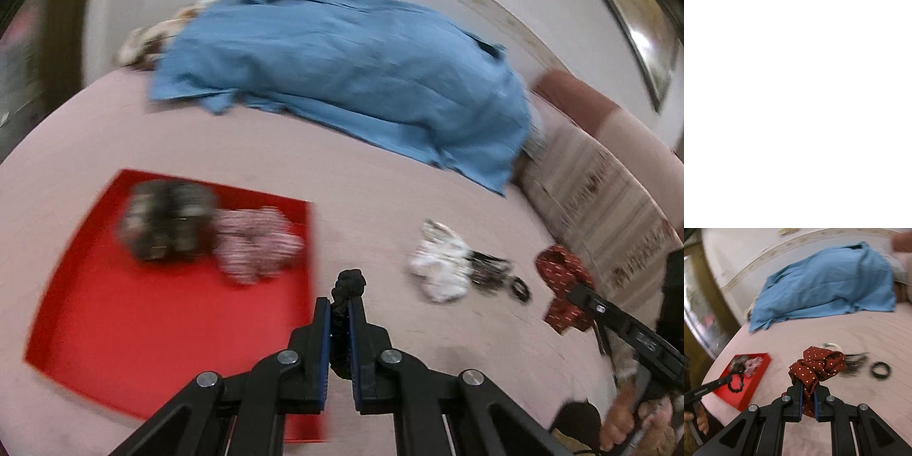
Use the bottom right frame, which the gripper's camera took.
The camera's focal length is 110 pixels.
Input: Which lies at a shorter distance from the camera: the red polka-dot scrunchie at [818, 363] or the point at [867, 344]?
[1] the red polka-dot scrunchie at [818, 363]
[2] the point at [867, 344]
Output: 1
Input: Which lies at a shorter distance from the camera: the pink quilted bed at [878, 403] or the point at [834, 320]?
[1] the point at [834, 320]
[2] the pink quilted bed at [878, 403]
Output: 2
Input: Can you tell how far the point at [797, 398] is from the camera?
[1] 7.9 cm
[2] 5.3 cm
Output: 1
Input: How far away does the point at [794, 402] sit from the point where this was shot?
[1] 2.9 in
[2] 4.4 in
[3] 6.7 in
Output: 1
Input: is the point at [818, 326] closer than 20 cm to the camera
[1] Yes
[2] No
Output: 2
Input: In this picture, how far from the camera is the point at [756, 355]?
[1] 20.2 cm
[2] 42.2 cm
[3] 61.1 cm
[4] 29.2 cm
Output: 2
